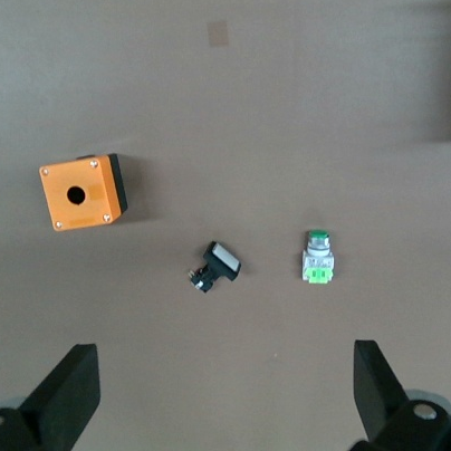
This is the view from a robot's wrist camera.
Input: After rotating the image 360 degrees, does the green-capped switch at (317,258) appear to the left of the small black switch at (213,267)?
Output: no
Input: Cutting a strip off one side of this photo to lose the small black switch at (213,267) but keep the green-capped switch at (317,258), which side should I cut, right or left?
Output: left
